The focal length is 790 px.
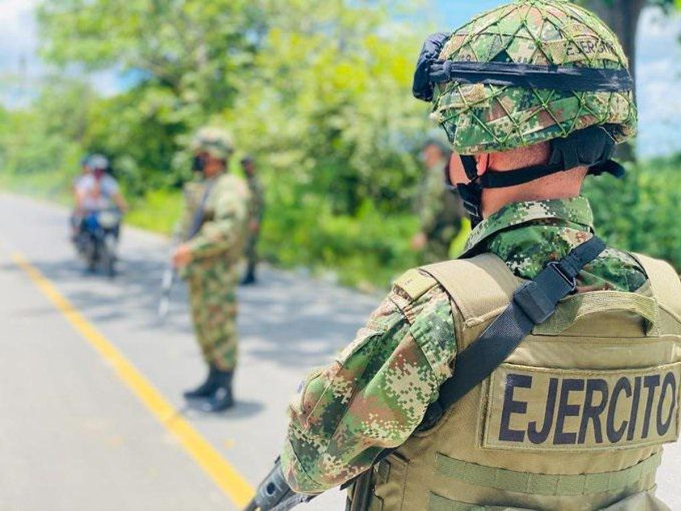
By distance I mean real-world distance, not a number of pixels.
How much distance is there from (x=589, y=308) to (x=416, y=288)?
0.26 metres

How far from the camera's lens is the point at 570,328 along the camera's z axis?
3.99ft

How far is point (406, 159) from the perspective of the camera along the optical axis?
11.8m

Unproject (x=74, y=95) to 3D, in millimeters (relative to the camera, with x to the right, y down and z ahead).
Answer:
(-12826, -7734, 38219)

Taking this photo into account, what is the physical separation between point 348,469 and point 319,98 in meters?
11.4

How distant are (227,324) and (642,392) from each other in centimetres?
352

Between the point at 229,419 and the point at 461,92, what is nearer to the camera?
the point at 461,92

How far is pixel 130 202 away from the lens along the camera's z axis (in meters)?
23.5

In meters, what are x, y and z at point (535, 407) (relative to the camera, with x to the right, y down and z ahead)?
(0.30, 0.23, 1.21)

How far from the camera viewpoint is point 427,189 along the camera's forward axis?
656 cm

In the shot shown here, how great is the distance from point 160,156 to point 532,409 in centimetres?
2154

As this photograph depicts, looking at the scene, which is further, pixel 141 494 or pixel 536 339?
pixel 141 494

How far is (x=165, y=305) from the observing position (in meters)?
6.01

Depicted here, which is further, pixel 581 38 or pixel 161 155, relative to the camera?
pixel 161 155

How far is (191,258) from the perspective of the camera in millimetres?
4383

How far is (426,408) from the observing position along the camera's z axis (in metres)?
1.22

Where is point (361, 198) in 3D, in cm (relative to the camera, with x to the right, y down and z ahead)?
(33, -91, 1270)

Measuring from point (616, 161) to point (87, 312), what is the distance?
7086 millimetres

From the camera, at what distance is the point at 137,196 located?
23672 millimetres

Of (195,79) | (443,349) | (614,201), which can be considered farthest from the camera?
(195,79)

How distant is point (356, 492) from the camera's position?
1.38 m

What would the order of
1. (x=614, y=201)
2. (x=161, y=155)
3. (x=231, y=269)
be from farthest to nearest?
(x=161, y=155), (x=614, y=201), (x=231, y=269)

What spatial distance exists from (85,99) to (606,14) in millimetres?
35498
